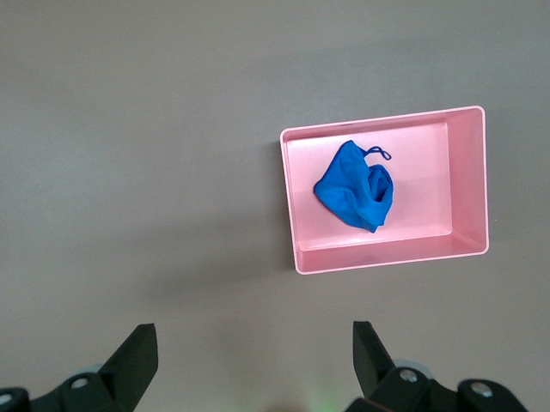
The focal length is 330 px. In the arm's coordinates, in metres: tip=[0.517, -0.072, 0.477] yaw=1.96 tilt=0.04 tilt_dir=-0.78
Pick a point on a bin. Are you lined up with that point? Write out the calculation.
Bin: pixel (290, 197)
Going straight down, the gripper lands at: (279, 205)
Gap right in the picture ≈ 0.020 m
Gap up in the picture ≈ 0.021 m
Picture right, in the arm's axes = (cos(yaw), sin(yaw)) = (cos(1.96), sin(1.96)) = (-0.379, 0.925)
Picture up, in the arm's axes = (-sin(yaw), cos(yaw)) = (-0.925, -0.379)
Move = gap right × picture right + gap up × picture up = 0.020 × (-0.379, 0.925) + 0.021 × (-0.925, -0.379) = (-0.027, 0.011) m
New position = tip + move = (0.517, -0.072) + (-0.027, 0.011) = (0.490, -0.061) m
Distance to move = √((-0.027)² + 0.011²) = 0.029 m
Lined up (within 0.02 m)? 0.029 ≥ 0.02, so no
